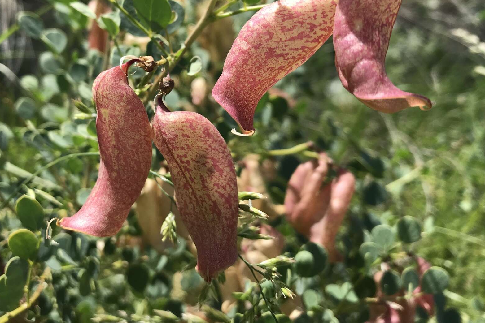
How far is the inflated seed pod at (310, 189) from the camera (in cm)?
20.5
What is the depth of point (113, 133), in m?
0.125
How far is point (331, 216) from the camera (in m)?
0.200
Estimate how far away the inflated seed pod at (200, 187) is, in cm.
12.1
